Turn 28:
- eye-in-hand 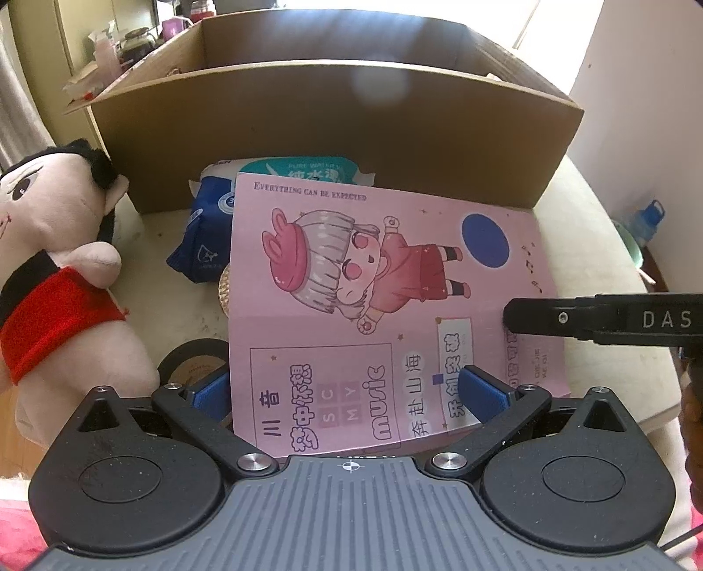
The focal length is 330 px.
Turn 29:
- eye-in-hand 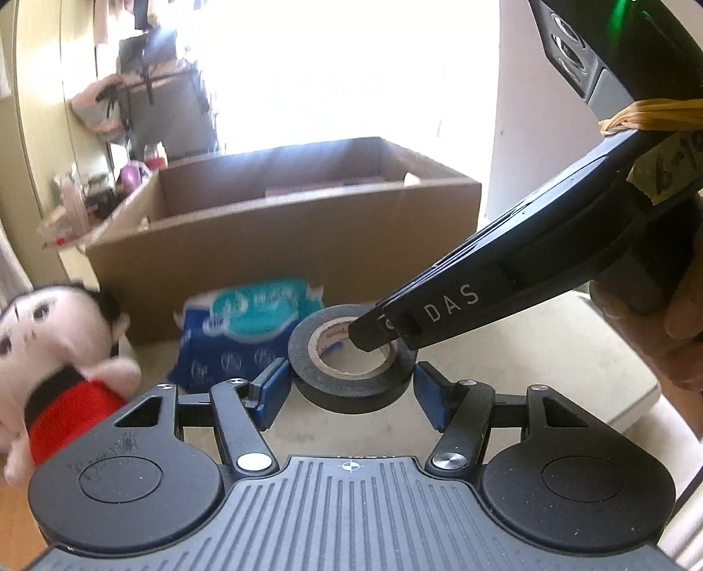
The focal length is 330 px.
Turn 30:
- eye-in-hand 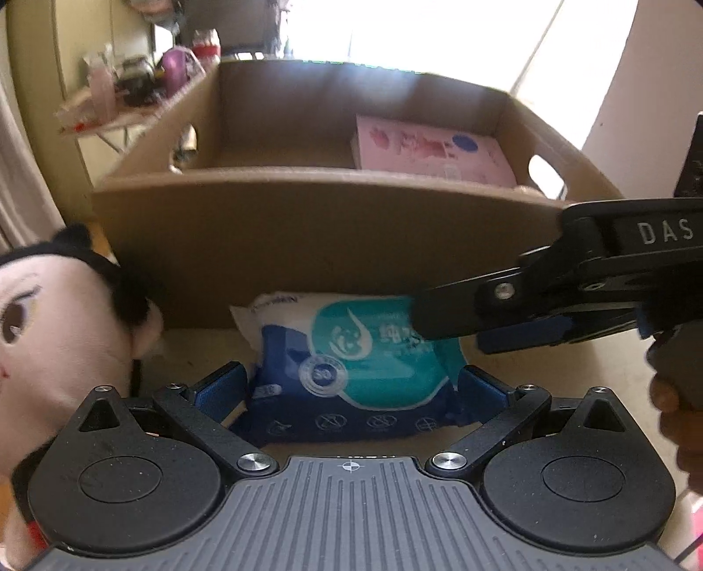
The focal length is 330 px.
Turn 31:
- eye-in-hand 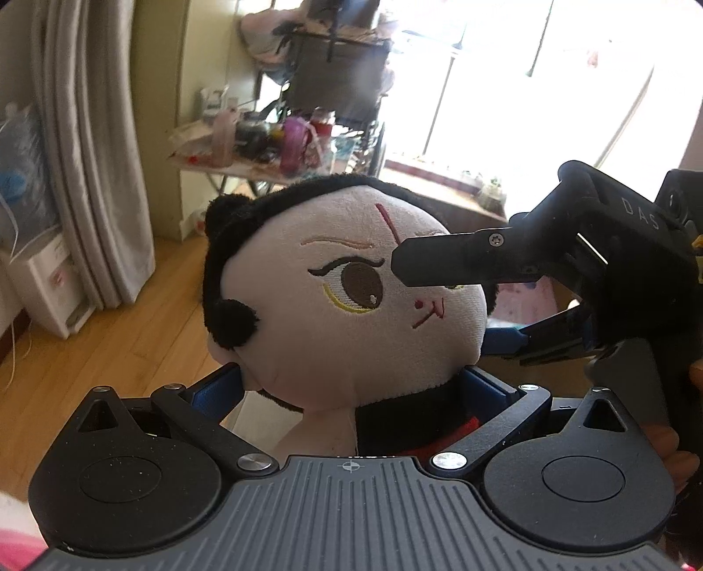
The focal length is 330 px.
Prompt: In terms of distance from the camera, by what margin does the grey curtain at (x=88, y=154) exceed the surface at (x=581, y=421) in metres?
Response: 0.490 metres

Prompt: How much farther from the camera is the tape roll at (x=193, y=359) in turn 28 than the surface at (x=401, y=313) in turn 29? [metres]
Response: 0.069 metres

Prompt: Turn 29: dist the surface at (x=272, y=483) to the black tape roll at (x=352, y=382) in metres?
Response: 0.072 metres

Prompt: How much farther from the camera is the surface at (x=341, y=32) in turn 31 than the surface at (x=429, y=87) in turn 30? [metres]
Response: 0.528 metres

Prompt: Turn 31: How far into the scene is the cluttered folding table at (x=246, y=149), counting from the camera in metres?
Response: 0.827 metres

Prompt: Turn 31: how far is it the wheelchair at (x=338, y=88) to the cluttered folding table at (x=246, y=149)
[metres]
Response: 0.529 metres

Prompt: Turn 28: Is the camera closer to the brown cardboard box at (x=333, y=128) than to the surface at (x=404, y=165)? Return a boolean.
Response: true

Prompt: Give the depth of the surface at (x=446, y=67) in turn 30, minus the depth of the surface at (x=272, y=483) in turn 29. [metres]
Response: 1.504 metres

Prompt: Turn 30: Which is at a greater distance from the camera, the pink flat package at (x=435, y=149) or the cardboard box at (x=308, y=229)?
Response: the pink flat package

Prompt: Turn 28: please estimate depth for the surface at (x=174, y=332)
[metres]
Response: 0.187 metres

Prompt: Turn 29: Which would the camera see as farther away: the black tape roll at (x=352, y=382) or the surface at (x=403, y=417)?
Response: the surface at (x=403, y=417)

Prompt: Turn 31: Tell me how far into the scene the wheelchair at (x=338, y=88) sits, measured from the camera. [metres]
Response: 1.100 metres

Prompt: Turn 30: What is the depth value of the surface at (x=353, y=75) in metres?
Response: 0.287 metres

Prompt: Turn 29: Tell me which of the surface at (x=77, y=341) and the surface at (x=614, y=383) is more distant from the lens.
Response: the surface at (x=614, y=383)

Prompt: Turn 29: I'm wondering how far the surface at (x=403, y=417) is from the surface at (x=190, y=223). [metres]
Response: 0.213 metres

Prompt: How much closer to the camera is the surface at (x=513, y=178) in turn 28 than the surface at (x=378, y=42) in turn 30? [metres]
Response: 1.281 metres

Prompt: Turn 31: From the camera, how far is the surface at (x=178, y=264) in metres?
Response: 1.053 metres

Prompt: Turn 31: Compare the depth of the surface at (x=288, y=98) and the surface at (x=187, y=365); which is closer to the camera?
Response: the surface at (x=187, y=365)

